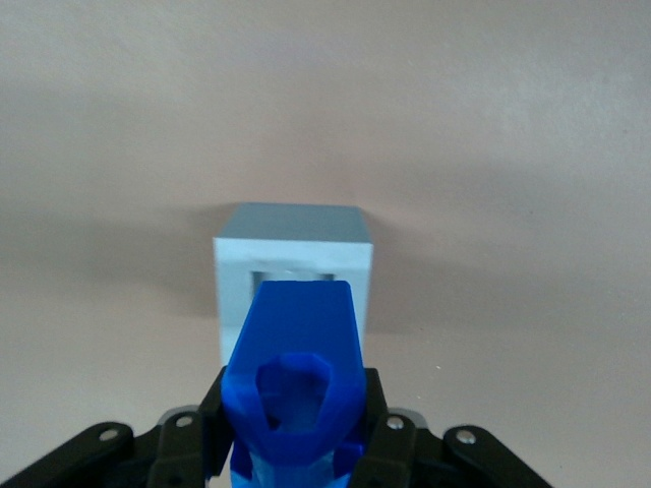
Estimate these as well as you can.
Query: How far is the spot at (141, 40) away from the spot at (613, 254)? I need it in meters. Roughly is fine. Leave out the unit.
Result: 0.39
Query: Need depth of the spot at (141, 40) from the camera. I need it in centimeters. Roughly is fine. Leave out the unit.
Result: 25
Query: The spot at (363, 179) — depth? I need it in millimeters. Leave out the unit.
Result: 290
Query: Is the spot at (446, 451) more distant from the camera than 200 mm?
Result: no
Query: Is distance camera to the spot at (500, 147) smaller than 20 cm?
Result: no
